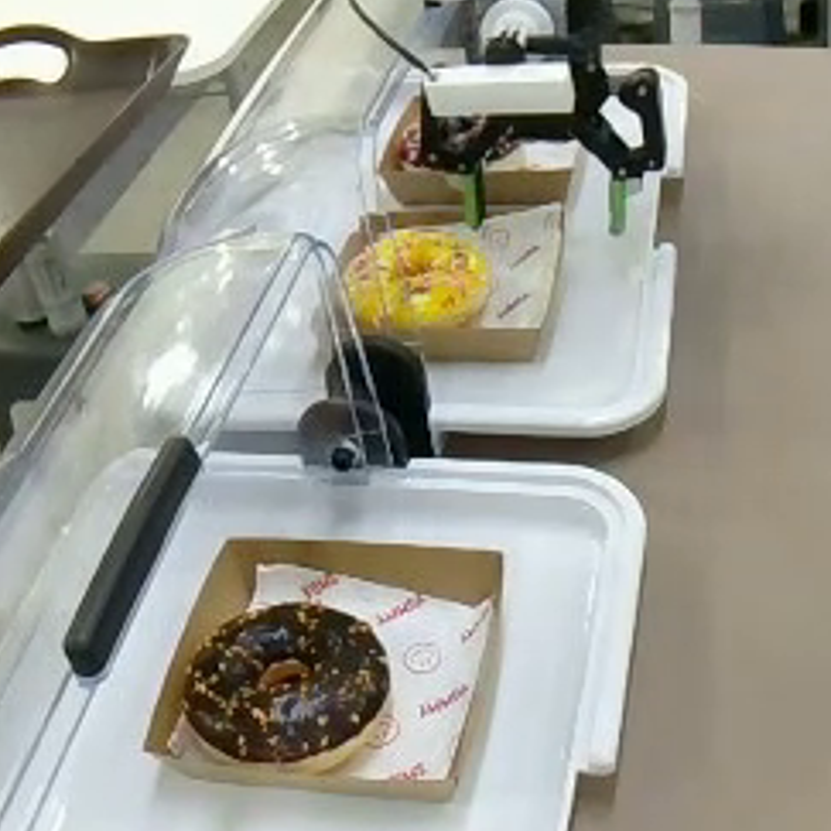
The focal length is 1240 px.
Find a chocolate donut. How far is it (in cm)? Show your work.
Pixel: (288, 692)
Edge pixels: (188, 670), (388, 699)
Span in the image = sqrt((388 - 188)^2 + (699 - 670)^2) = 202 px
Actual span ≈ 9.2 cm
Depth = focal length * actual span / span in the image = 1240 * 9.2 / 202 = 56.5 cm
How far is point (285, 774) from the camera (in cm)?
51.2
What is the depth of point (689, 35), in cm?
231.0
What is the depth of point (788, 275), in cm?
77.1
